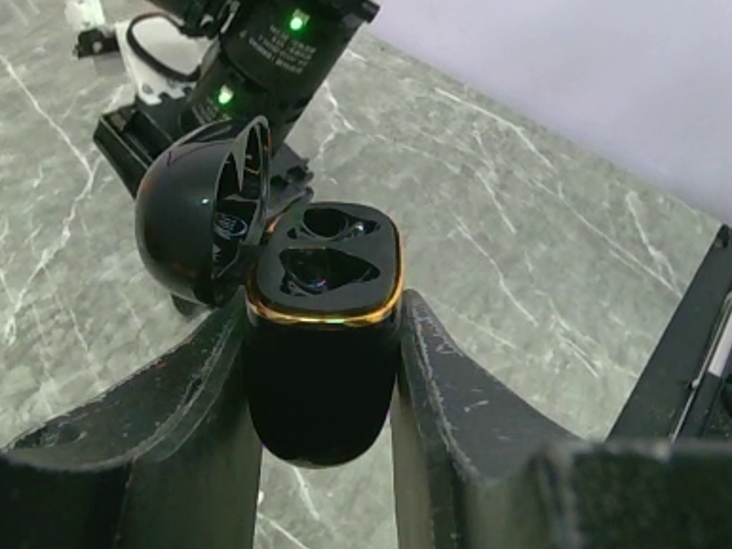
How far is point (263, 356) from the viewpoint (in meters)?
0.11

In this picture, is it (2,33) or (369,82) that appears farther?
(369,82)

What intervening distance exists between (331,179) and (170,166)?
51.2 cm

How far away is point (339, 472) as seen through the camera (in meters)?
0.42

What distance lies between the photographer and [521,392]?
0.49m

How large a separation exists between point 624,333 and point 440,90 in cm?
33.9

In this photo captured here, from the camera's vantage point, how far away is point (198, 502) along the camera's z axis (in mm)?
81

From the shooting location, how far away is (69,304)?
0.46 m

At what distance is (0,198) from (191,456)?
1.624ft

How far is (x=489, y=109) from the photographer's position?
0.77 m

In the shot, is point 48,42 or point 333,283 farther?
point 48,42

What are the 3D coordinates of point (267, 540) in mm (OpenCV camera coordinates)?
(-49, 132, 381)

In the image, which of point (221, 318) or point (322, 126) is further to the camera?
point (322, 126)

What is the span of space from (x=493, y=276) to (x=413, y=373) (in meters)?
0.48

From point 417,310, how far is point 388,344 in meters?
0.02

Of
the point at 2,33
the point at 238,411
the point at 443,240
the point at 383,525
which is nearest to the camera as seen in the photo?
the point at 238,411

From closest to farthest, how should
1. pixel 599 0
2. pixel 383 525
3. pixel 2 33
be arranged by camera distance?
pixel 383 525, pixel 2 33, pixel 599 0

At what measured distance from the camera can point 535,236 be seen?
2.031 feet

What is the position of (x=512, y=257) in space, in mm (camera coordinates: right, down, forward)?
(116, -14, 592)

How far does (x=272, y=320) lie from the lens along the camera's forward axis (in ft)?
0.35

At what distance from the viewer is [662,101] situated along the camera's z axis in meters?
0.73

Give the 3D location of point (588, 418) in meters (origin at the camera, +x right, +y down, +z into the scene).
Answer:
(0.143, 0.092, 0.487)

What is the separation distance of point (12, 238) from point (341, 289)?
0.43m
